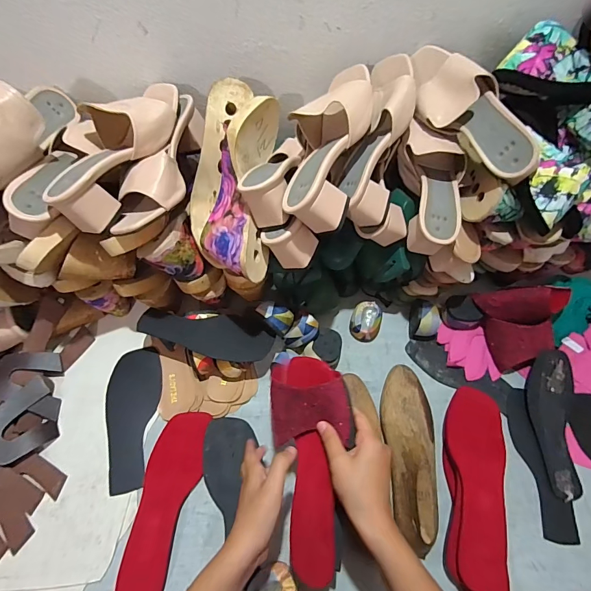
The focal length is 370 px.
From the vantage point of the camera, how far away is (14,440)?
525 mm

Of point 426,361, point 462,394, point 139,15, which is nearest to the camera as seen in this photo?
point 139,15

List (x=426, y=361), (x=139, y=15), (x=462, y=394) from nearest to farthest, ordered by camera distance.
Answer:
1. (x=139, y=15)
2. (x=462, y=394)
3. (x=426, y=361)

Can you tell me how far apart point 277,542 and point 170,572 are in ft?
0.460

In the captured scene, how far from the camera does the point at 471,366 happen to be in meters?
0.600

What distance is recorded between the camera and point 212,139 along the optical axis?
51.8 cm

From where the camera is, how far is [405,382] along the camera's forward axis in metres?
0.568

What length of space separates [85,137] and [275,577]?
605 millimetres

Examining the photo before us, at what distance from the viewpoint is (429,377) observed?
59.4cm

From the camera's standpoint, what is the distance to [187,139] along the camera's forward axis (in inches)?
21.33

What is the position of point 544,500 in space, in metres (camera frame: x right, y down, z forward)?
(0.351, 0.289, 0.506)

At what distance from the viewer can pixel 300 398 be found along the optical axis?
43.4 centimetres

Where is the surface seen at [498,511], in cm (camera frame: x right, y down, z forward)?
(26.1, 27.8, 46.2)

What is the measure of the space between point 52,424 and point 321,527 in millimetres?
432

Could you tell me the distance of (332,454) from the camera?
384mm

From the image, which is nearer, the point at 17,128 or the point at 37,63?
the point at 17,128

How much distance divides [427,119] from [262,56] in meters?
0.242

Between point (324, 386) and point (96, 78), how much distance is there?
1.710 ft

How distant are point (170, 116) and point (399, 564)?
56.8cm

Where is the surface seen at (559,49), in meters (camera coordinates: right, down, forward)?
(0.342, -0.317, 0.480)

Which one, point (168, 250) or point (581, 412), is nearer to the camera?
point (168, 250)

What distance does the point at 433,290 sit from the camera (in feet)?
2.131

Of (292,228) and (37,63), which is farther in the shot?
(37,63)
